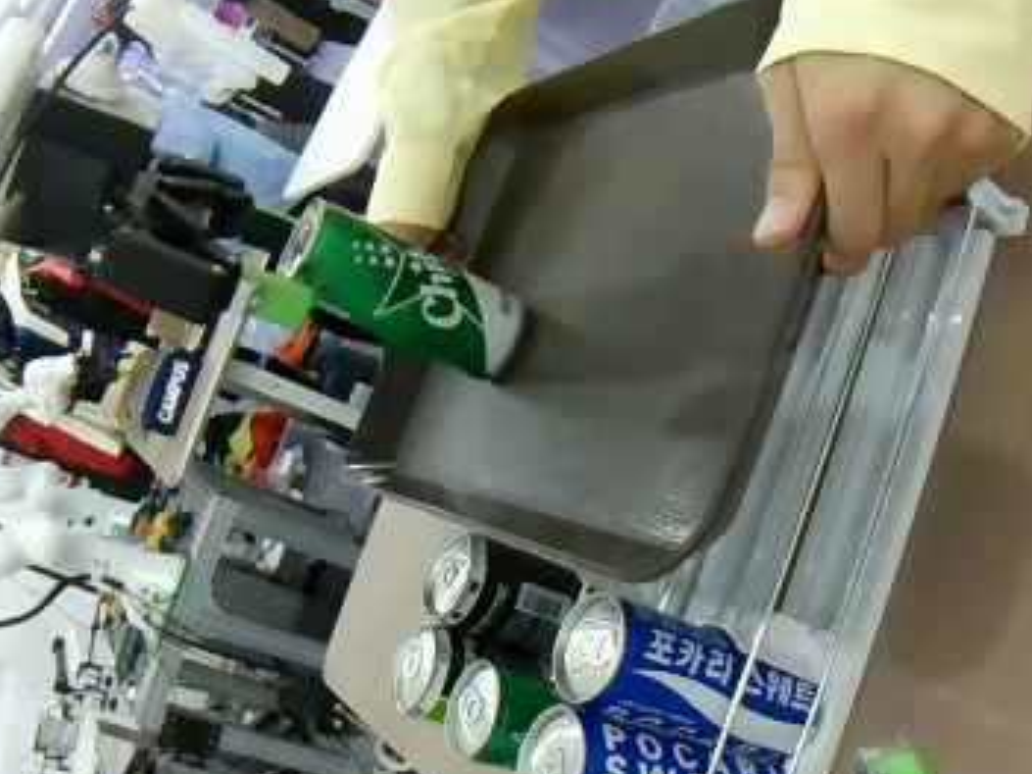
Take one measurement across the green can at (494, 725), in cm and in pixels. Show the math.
Real size ≈ 4.8 cm
Opposite edges: (483, 760), (513, 671)
Size in pixels = sqrt((513 - 483)^2 + (760 - 671)^2) = 94 px
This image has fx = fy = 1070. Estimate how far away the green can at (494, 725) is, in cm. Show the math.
Depth = focal length * real size / size in pixels = 1070 * 4.8 / 94 = 54.6 cm
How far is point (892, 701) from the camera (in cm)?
51.0
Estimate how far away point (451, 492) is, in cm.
62.5
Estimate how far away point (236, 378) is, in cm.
236.4
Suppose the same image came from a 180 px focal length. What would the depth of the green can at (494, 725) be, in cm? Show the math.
Depth = focal length * real size / size in pixels = 180 * 4.8 / 94 = 9.2 cm
